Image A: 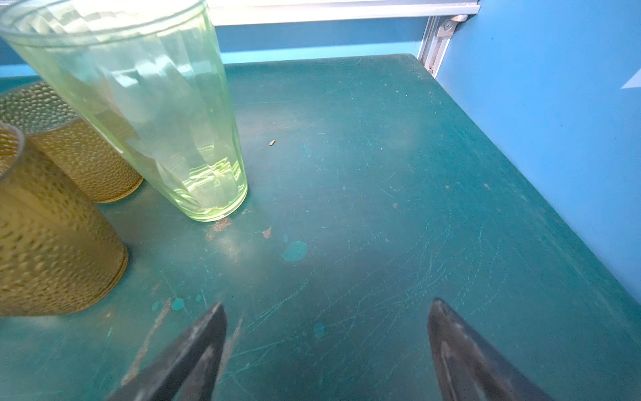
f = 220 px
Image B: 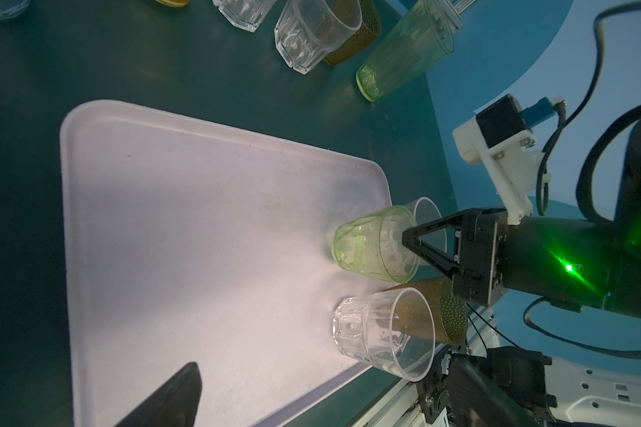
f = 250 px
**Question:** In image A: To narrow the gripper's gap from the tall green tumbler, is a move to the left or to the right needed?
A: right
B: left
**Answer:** B

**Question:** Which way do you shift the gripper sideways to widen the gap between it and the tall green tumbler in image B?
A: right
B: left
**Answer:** B

